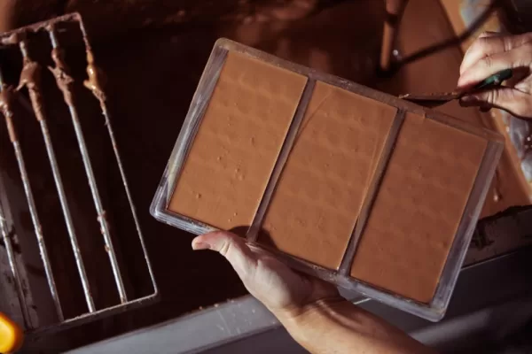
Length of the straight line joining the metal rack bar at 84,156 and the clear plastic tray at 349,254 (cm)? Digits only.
29.6
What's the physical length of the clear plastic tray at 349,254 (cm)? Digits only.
27.5
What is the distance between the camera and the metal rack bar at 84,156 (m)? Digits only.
0.798
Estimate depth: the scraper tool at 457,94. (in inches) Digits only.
29.0
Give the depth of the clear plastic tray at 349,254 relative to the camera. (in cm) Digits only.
68.9
